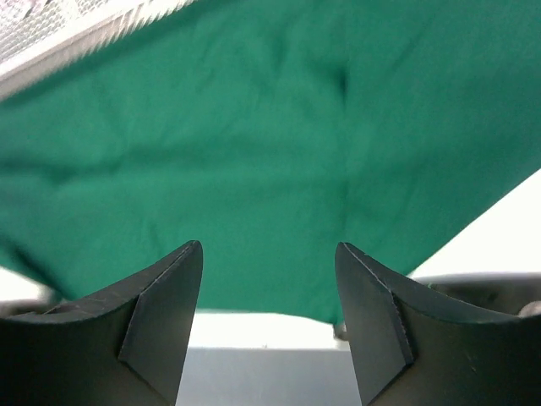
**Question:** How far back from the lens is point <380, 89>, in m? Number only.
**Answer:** 0.253

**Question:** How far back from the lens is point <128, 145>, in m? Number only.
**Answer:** 0.335

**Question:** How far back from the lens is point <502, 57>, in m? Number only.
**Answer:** 0.225

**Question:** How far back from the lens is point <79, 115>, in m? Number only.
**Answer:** 0.337

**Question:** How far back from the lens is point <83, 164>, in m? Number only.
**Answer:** 0.360

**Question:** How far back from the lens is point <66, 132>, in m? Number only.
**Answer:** 0.350

